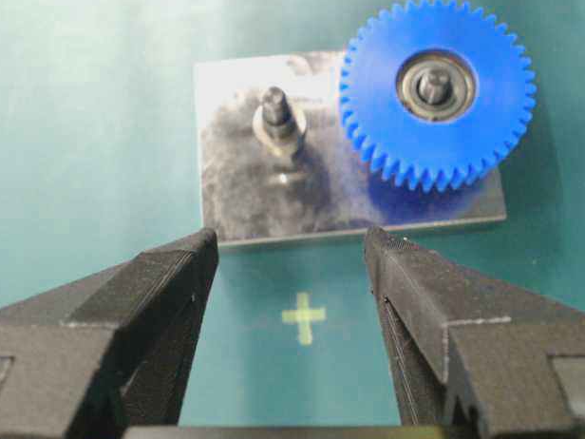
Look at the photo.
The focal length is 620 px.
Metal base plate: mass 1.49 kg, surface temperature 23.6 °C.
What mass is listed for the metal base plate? The metal base plate's mass is listed as 1.49 kg.
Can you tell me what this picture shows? Two dark gripper fingers reach toward a shiny metal plate with two upright posts, one of which carries a blue toothed wheel.
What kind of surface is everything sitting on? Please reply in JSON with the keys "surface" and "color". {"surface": "flat, smooth surface", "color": "teal green"}
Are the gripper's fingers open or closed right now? The gripper is open, with a clear gap between its two fingers.
what is distance of the shaft at pixel x=432, y=83 to the camera
No need to be exact. 26 centimetres
